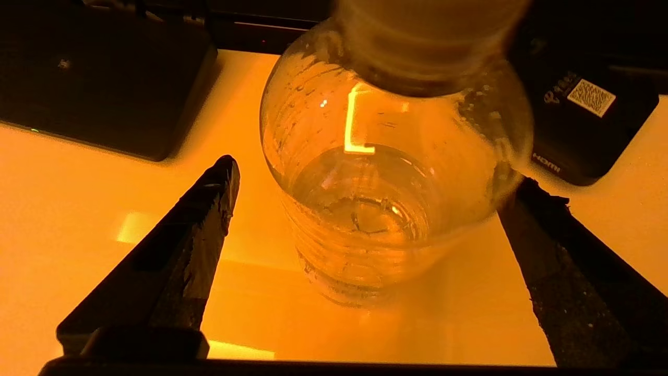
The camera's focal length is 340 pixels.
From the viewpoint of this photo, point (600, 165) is 0.204 m away.
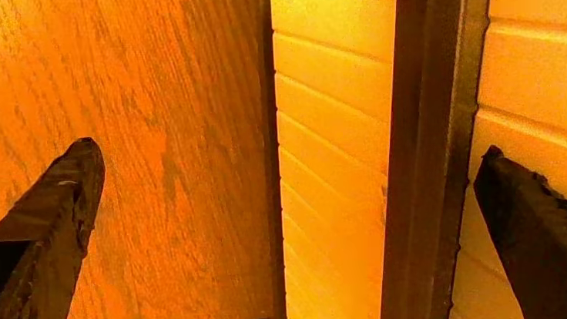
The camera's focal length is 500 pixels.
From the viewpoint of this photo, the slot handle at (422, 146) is 0.137 m away.
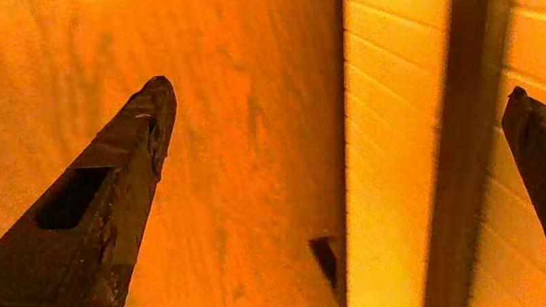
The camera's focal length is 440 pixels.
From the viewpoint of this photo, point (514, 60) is 0.139 m away.
